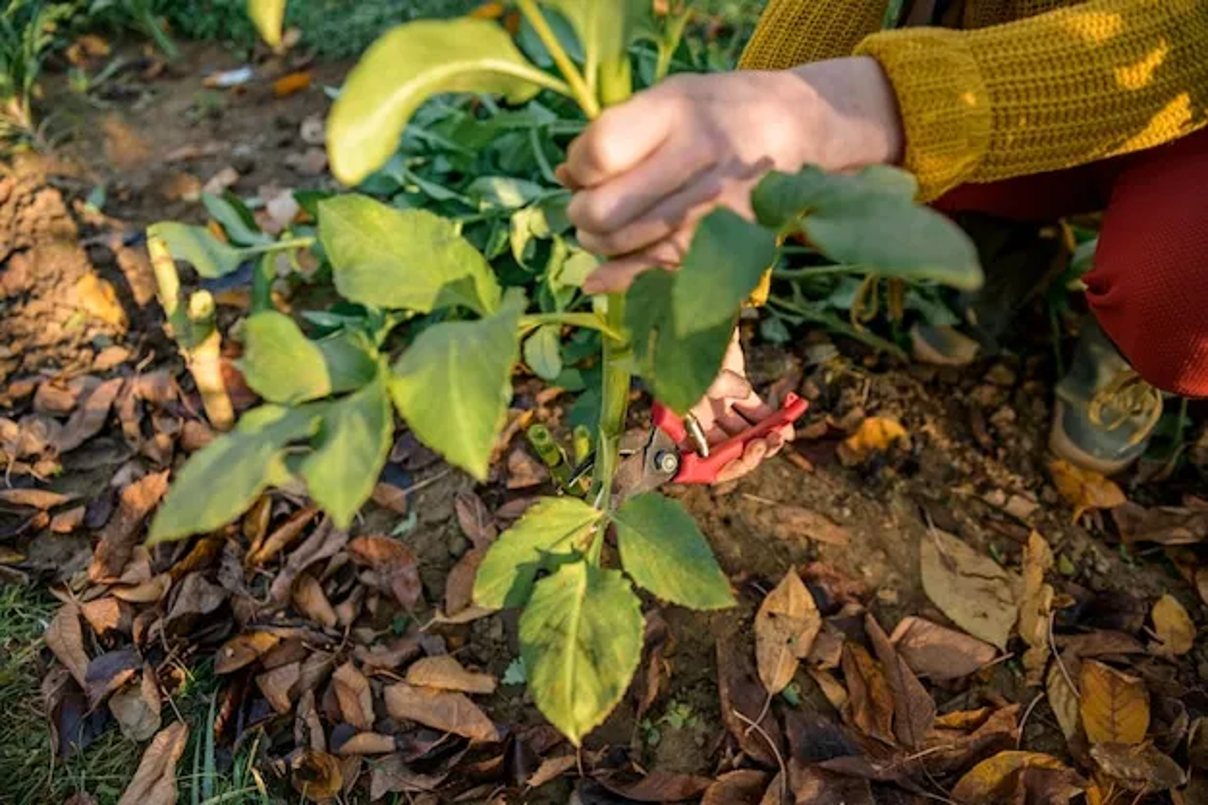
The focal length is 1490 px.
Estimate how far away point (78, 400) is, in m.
1.29
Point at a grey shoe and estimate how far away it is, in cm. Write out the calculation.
Position in the image: (1102, 408)
Edges: (1093, 317), (1106, 473)
Apparent span = sqrt((1106 - 1093)^2 + (473 - 317)^2) = 157 px
Physical span: about 13.2 cm
Distance = focal length * physical span / apparent span = 1490 * 13.2 / 157 = 125.3 cm
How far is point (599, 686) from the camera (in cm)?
78.7
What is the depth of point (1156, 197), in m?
1.07
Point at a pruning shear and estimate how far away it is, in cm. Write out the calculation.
Position in the image: (686, 450)
Edges: (576, 475), (803, 414)
Apparent span = sqrt((803 - 576)^2 + (475 - 414)^2) = 235 px
Physical span: about 15.2 cm
Distance = focal length * physical span / apparent span = 1490 * 15.2 / 235 = 96.4 cm
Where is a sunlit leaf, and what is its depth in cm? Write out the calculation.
Position in the image: (417, 82)
Edges: (329, 134), (510, 37)
Apparent span = sqrt((510 - 329)^2 + (134 - 37)^2) = 205 px
Physical span: about 9.6 cm
Distance = focal length * physical span / apparent span = 1490 * 9.6 / 205 = 69.8 cm
